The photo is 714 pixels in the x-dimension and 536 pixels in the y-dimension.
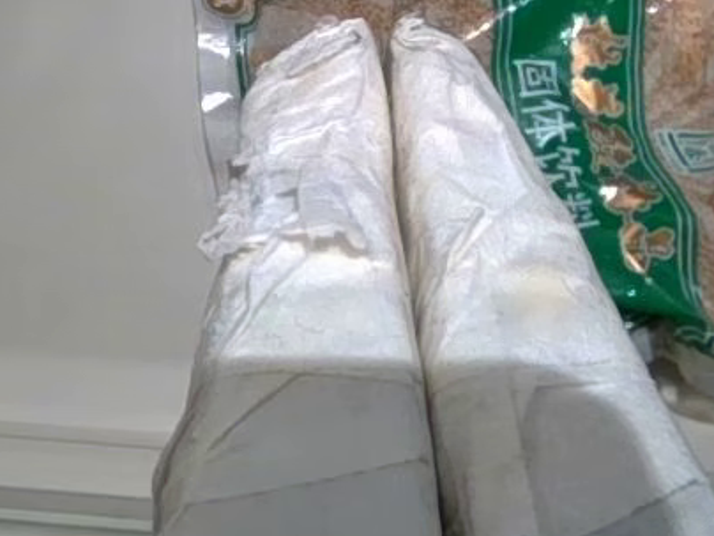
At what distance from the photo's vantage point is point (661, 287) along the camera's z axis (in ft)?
1.472

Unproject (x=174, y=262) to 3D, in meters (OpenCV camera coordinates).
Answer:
(-0.082, -0.003, 0.504)

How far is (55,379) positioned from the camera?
0.496 meters

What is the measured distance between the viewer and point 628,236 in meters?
0.445

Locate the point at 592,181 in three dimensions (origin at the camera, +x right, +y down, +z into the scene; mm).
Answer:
(93, -35, 456)

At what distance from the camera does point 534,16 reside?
46.8 centimetres

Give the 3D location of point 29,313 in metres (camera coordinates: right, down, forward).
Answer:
(-0.146, 0.020, 0.498)

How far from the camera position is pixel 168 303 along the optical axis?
502mm

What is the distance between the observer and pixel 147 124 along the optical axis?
510 millimetres

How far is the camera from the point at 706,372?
46.7 cm

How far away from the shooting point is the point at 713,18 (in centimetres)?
48.5

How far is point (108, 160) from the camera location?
50.8 cm
